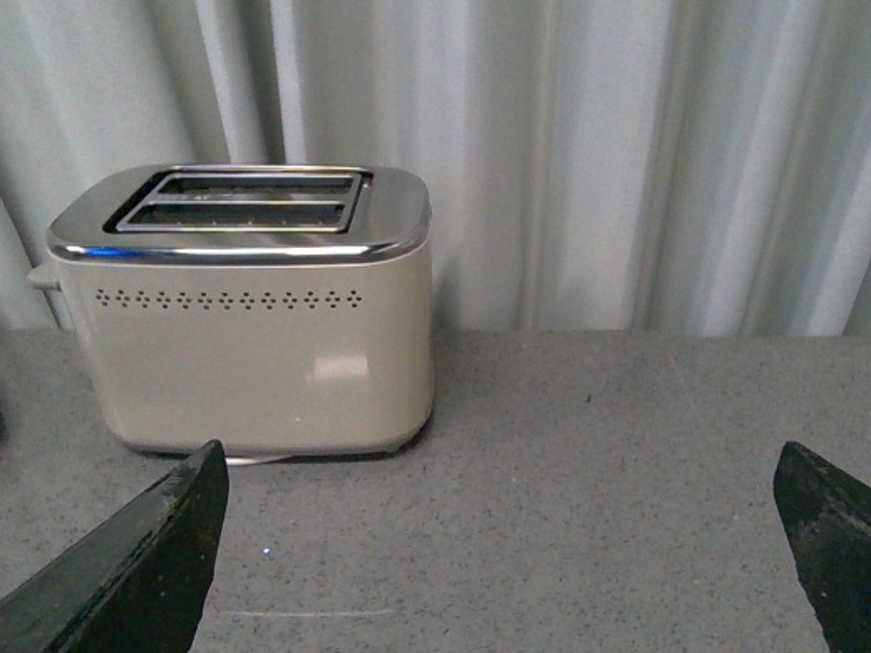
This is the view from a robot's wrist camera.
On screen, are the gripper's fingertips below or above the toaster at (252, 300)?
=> Below.
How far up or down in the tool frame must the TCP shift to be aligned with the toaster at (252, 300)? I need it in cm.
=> Down: 13.7 centimeters.
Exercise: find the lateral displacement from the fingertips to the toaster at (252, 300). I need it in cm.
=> Left: 12.4 centimeters.
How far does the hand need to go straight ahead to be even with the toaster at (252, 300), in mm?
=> 293 millimeters.
